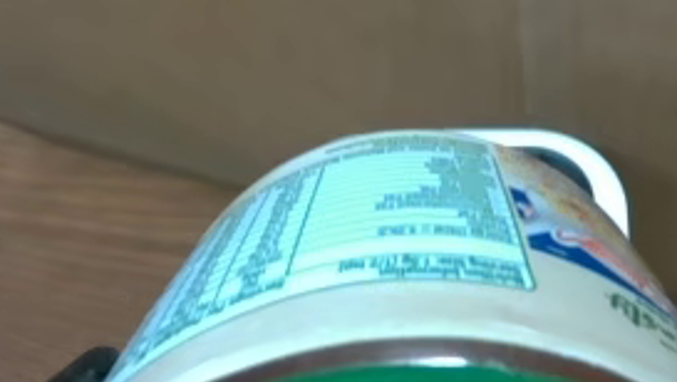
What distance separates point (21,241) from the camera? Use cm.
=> 34.8 cm
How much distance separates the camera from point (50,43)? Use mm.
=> 378 mm
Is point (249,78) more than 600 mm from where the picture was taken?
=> No
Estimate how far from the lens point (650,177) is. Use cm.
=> 23.1 cm
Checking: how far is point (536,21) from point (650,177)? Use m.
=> 0.060 m
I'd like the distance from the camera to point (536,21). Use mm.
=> 213 mm
